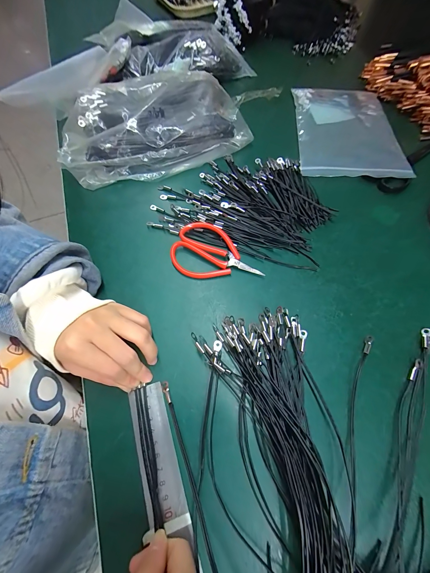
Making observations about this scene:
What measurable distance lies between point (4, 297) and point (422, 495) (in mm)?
361

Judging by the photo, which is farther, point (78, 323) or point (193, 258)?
point (193, 258)

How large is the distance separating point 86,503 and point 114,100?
50.3 centimetres

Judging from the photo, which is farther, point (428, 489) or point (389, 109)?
point (389, 109)

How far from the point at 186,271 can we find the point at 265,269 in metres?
0.097

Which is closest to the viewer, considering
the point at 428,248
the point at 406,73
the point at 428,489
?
the point at 428,489

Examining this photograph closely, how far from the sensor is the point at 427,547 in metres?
0.176

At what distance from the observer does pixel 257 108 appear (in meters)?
0.408

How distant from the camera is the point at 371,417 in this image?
214 millimetres

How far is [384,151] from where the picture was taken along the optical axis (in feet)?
1.159

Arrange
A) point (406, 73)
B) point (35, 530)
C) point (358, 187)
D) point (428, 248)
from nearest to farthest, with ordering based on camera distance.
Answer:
point (35, 530) → point (428, 248) → point (358, 187) → point (406, 73)

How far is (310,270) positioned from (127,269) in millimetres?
228

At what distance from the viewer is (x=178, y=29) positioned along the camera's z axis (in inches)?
16.66

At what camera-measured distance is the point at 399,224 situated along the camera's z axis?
302 mm

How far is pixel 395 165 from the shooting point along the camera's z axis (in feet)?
1.090

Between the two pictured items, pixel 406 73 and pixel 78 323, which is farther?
pixel 406 73

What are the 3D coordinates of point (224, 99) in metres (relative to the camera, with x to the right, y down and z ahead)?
(0.016, -0.292, 0.362)

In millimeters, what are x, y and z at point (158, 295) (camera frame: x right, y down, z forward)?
(-67, 11, 278)

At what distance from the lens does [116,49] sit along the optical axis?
37.6 centimetres

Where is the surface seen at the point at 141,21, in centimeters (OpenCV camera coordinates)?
(-11.9, -43.3, 37.9)

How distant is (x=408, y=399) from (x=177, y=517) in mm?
227

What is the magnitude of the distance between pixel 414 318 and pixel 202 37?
0.590 m

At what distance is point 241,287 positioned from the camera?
10.86 inches
